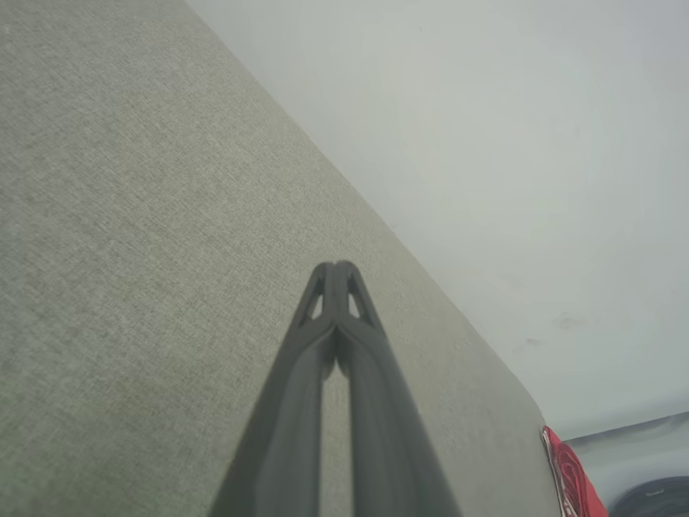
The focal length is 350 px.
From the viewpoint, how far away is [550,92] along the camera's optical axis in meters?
0.499

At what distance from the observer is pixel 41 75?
7.04 inches

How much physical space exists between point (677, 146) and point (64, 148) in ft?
2.462

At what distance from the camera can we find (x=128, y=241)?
176mm

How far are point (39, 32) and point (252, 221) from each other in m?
0.161

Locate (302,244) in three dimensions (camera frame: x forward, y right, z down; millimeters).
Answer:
(274, -32, -11)

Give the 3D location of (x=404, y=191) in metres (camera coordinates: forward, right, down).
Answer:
(0.612, 0.107, -0.118)

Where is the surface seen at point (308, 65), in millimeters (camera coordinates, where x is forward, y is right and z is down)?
(518, -53, -290)

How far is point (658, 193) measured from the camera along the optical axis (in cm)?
55.8

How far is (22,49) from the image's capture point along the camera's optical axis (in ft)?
0.580

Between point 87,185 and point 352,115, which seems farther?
point 352,115

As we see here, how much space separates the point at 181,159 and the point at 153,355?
124 millimetres

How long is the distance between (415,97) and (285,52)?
0.207m

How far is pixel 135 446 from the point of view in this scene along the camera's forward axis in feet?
0.480

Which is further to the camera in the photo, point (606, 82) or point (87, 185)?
point (606, 82)

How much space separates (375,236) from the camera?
1.233ft

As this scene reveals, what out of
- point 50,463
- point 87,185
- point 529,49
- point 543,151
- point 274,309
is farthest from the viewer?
point 543,151

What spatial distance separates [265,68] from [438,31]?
258 millimetres

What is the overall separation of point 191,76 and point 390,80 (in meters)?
0.335

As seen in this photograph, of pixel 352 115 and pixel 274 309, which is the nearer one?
pixel 274 309

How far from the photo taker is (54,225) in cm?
15.5

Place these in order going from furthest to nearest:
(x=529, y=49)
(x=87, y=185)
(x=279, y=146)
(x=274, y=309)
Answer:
1. (x=529, y=49)
2. (x=279, y=146)
3. (x=274, y=309)
4. (x=87, y=185)

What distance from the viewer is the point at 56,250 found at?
0.497 feet
